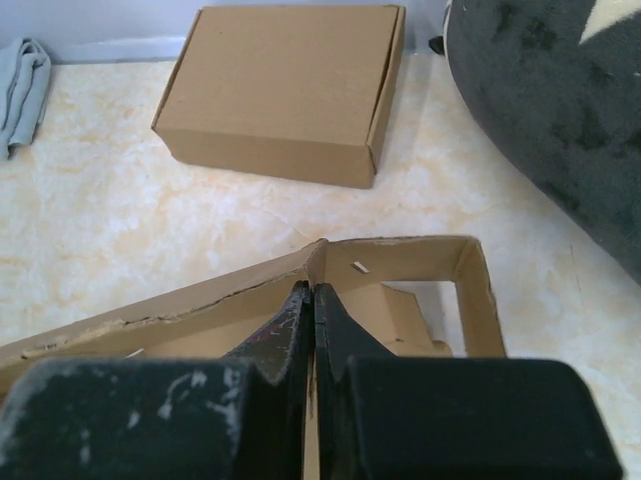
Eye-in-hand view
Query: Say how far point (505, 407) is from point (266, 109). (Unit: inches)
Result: 17.0
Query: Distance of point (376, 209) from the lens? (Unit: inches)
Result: 16.9
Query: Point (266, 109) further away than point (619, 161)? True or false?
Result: True.
